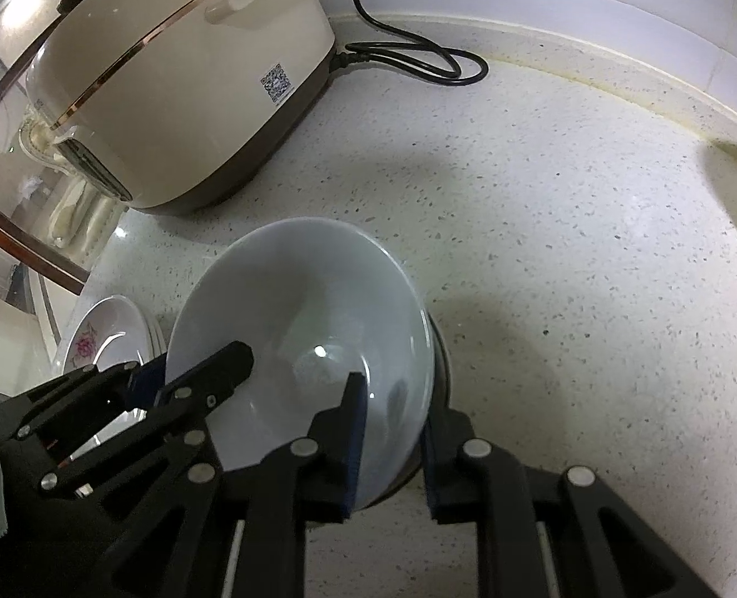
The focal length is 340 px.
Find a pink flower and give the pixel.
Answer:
(84, 346)

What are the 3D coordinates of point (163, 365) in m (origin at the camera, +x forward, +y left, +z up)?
(0.120, 0.084, -0.027)

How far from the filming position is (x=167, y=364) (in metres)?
0.108

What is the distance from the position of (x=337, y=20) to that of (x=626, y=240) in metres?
0.318

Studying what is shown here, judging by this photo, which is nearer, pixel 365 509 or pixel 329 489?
pixel 329 489

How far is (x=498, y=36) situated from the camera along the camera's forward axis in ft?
0.660

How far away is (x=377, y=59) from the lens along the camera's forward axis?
234mm

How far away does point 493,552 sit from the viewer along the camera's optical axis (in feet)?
0.145

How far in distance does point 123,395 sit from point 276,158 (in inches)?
7.49

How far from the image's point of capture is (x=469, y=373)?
0.142 m

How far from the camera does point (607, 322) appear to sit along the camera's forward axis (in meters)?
0.131

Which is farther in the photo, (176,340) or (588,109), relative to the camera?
(588,109)

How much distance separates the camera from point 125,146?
0.477 ft

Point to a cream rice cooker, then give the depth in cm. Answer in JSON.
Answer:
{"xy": [182, 90], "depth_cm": 14.2}

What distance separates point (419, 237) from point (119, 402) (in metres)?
0.165

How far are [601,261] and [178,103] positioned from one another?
24.0cm

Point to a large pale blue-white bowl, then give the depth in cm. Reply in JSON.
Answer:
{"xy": [305, 307], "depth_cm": 13.3}

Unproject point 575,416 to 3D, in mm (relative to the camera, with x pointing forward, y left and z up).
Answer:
(121, -88, -51)

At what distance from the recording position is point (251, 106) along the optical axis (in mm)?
180

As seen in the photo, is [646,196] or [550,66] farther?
[550,66]
